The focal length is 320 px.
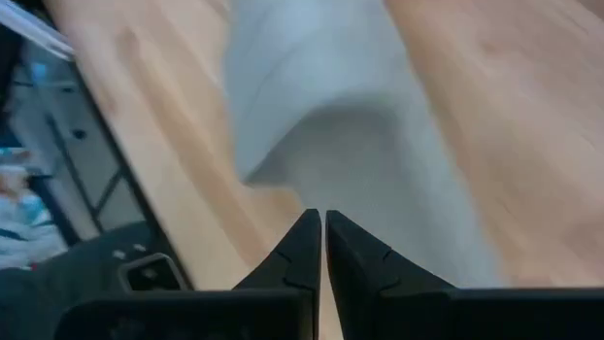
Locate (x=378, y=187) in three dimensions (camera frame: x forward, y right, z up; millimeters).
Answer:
(183, 44, -10)

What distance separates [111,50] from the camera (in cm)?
33.5

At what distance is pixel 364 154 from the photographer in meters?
0.185

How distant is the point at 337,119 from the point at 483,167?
3.15 inches

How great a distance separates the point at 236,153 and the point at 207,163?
0.160 feet

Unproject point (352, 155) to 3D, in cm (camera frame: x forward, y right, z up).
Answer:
(18.8, 3.0, 0.8)

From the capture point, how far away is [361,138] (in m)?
0.182

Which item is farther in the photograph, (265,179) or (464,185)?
(265,179)

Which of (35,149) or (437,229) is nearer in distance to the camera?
(437,229)

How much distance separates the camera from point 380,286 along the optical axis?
2.38 inches

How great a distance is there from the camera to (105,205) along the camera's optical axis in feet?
5.349

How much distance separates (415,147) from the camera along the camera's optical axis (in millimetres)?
171

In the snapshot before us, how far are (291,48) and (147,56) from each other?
188mm

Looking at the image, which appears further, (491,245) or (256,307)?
(491,245)

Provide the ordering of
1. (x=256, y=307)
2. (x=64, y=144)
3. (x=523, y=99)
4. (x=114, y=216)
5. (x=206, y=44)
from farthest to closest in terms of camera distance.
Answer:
(x=64, y=144) → (x=114, y=216) → (x=206, y=44) → (x=523, y=99) → (x=256, y=307)

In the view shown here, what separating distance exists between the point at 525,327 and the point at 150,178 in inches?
12.79

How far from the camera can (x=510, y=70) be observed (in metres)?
0.153

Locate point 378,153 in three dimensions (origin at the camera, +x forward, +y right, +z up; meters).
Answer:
(0.181, 0.043, 0.009)

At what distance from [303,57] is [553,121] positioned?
0.422 feet

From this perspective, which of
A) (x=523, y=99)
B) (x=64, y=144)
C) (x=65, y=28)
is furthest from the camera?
(x=64, y=144)

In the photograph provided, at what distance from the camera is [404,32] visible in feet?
0.584

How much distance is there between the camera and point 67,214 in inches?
73.41

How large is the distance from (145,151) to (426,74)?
0.266 m
